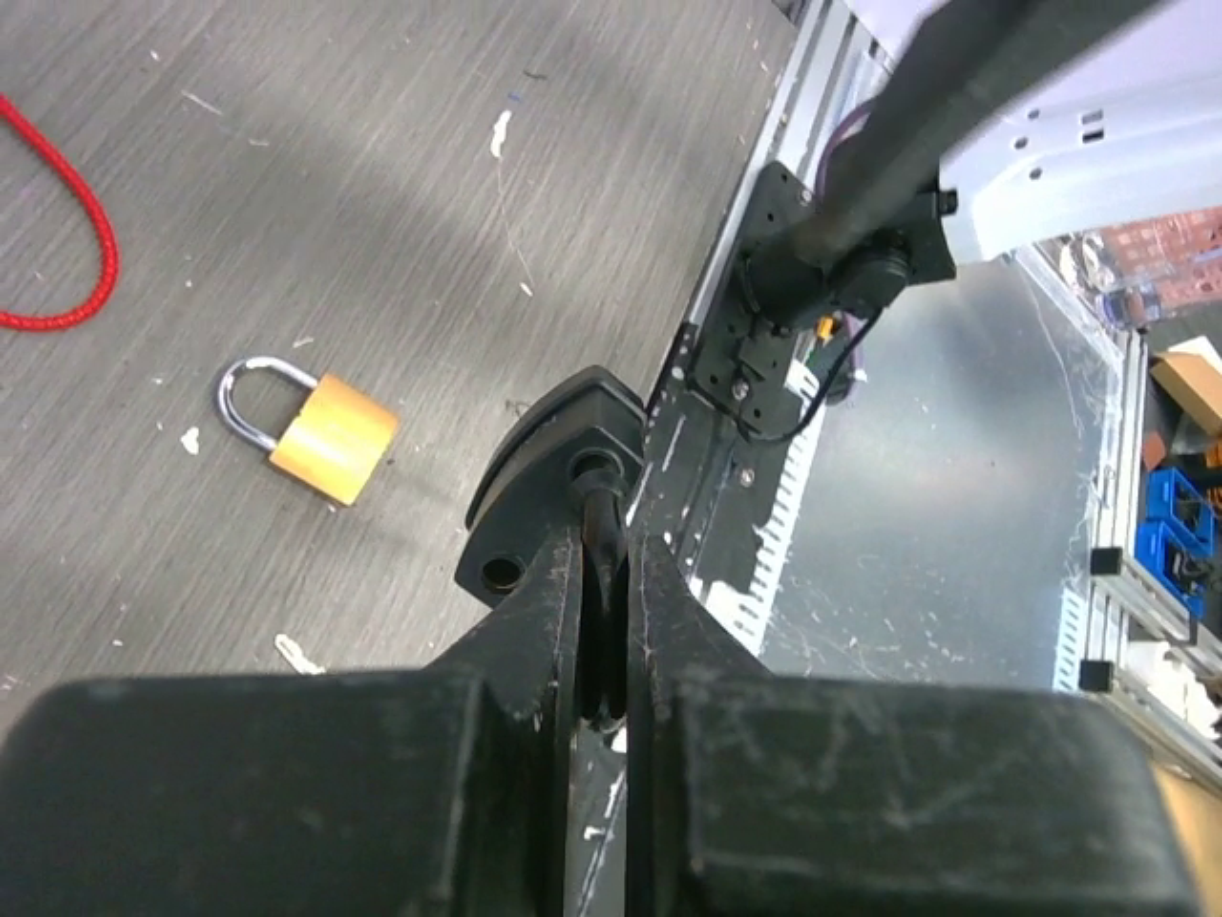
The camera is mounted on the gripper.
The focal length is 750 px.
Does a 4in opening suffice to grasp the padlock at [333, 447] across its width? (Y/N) Y.
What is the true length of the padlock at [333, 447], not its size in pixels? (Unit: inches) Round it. 3in or so.
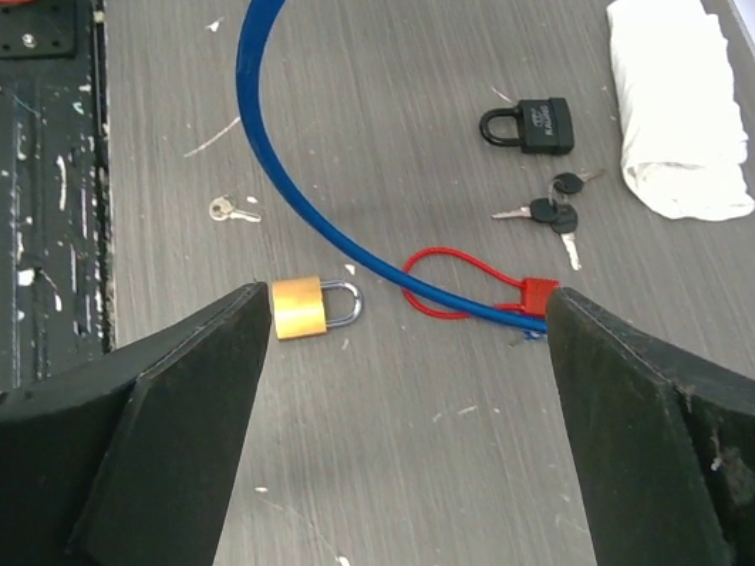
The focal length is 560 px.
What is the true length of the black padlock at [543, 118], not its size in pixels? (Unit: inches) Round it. 3in or so.
